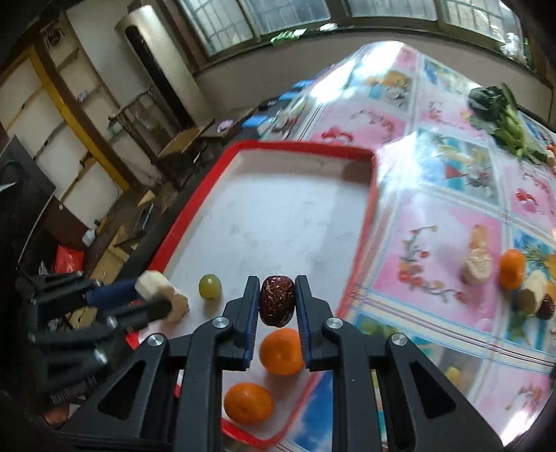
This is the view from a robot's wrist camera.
If I'm looking through this camera, how far away is the spot at pixel 375,324? (in mm) Answer in a sentence.
Answer: Relative to the camera, the spot at pixel 375,324 sits at a depth of 144 mm.
Please tell me the depth of the spot at pixel 202,63 as seen from the camera. (in mm) Answer in a sentence.
Answer: The camera depth at the spot at pixel 202,63 is 1422 mm.
distance from camera to the spot at pixel 173,105? (in mm) Answer in a sentence.
Answer: The camera depth at the spot at pixel 173,105 is 1410 mm.
How far are the spot at pixel 279,336 and the spot at pixel 235,56 from each other? (in mm) Answer in a sentence.
Answer: Between the spot at pixel 279,336 and the spot at pixel 235,56, the distance is 1776 mm.
From the camera's point of view, is the spot at pixel 368,182 more than 100 mm away?
Answer: yes
Out of the spot at pixel 279,336 and the spot at pixel 235,56, which is closer in? Answer in a sentence.
Answer: The nearer to the camera, of the spot at pixel 279,336 and the spot at pixel 235,56, is the spot at pixel 279,336.
Compute the norm of the vector from the spot at pixel 425,341 to the spot at pixel 202,63. (in mm) Answer in a sentence.
Answer: Measured in 3D, the distance from the spot at pixel 425,341 to the spot at pixel 202,63 is 2192 mm.
I want to know how far the spot at pixel 425,341 is from the camera. (in mm) Answer in a sentence.
Answer: From where the picture was taken, the spot at pixel 425,341 is about 118 mm away.
